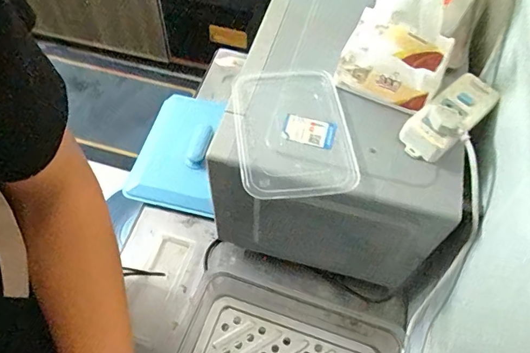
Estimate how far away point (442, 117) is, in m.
0.514
